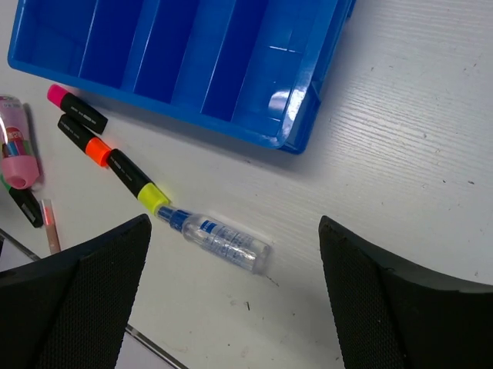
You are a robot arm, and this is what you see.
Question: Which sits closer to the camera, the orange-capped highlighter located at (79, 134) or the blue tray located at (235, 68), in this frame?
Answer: blue tray

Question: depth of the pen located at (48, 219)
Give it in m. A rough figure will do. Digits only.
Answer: 0.43

